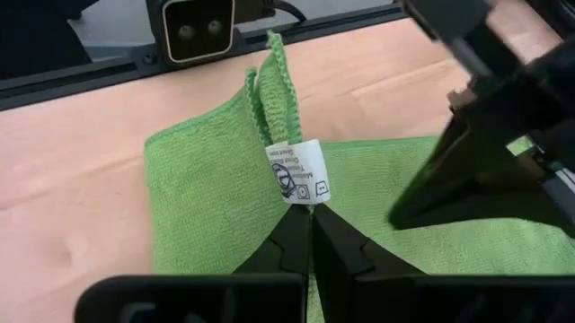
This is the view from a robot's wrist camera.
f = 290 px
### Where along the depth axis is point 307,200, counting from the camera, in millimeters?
Its depth is about 103 mm.

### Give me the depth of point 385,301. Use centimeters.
Point 385,301 sits about 4.7 cm away.

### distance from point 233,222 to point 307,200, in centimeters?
Looks like 7.0 cm.

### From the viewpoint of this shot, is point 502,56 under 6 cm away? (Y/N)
N

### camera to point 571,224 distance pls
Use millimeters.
Close to 109 mm.

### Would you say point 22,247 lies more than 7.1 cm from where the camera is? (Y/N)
Y

